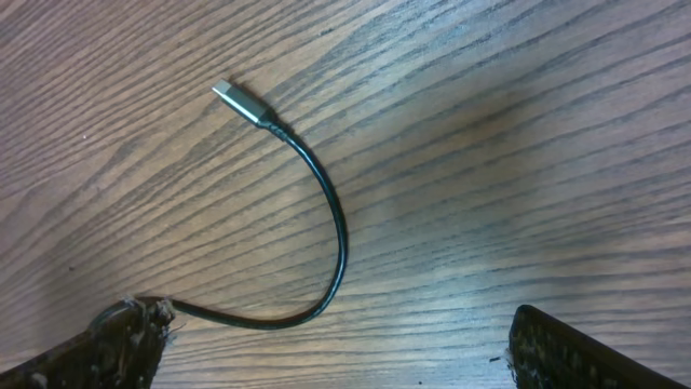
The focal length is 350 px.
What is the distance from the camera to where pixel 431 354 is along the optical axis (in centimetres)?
18.9

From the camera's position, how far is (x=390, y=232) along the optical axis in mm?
176

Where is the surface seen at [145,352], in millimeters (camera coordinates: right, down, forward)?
(-48, 39, 85)

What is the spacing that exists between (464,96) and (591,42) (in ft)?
0.158

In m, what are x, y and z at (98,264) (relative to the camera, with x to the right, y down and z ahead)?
(-0.172, 0.050, 0.245)

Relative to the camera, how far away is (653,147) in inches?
5.32

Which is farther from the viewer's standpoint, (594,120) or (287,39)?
(287,39)

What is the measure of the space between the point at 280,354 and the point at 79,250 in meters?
0.162

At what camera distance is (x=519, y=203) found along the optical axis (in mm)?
155

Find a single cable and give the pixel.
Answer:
(343,238)

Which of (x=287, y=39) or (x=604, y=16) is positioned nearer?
(x=604, y=16)

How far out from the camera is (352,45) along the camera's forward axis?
0.512ft

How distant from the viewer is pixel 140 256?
0.757ft

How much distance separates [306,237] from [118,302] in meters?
0.163

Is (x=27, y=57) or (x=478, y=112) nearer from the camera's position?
(x=478, y=112)

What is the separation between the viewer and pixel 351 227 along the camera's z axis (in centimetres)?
18.1

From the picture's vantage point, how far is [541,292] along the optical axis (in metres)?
0.163

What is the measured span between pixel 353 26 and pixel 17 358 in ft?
1.307
